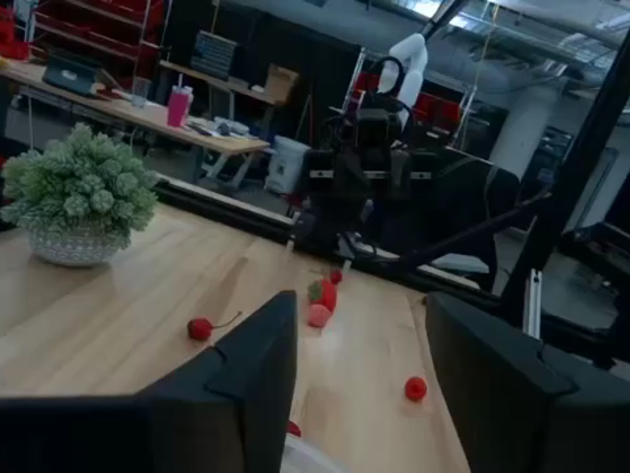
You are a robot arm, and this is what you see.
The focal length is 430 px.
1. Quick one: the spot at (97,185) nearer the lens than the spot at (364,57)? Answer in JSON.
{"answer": true}
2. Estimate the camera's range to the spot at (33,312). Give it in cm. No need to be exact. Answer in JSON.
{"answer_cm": 39}
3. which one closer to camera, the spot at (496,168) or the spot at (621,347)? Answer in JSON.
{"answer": "spot at (621,347)"}
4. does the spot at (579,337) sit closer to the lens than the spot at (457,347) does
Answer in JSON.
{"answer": false}
